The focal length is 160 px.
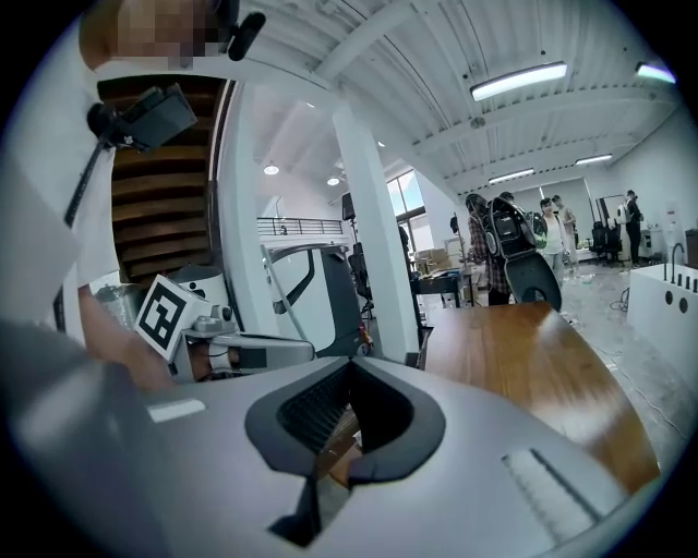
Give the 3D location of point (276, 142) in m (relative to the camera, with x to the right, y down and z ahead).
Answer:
(-2.149, -3.882, 3.722)

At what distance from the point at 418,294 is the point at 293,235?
222.65 inches

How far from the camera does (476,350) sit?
462 mm

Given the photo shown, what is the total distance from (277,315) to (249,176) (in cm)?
99.9

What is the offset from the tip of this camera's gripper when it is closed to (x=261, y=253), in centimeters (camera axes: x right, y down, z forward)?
(-43.2, -16.6, 63.6)

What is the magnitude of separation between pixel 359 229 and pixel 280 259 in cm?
63.7

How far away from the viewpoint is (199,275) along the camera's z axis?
100.2 centimetres

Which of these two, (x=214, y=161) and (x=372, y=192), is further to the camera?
(x=214, y=161)

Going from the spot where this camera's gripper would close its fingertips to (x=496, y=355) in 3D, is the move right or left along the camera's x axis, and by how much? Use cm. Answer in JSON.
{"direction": "right", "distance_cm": 47.1}

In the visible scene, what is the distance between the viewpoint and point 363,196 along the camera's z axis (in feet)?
3.843

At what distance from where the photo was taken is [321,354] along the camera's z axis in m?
1.141

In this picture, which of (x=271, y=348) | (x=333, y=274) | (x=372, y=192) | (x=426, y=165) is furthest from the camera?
(x=426, y=165)

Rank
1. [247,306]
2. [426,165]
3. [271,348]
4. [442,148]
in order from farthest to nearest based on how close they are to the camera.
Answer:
[426,165] → [442,148] → [247,306] → [271,348]

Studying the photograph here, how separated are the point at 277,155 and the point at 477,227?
5848 millimetres

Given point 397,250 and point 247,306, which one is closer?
point 247,306

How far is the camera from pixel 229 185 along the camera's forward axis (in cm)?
82.5

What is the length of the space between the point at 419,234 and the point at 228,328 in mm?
6673

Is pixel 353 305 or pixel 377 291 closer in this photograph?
pixel 377 291

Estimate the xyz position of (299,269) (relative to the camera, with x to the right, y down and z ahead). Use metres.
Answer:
(-0.374, -0.049, 1.161)

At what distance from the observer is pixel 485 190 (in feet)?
12.062

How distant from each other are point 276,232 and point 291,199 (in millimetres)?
1462

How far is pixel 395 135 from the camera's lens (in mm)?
1773

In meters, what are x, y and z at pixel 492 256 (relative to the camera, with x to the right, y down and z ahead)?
(0.999, -0.141, 0.948)

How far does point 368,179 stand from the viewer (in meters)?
1.115

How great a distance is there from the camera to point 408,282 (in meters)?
1.251

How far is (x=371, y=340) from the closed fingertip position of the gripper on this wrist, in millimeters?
1426

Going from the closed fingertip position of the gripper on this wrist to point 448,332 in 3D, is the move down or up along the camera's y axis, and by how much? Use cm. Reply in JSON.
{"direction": "down", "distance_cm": 19.5}
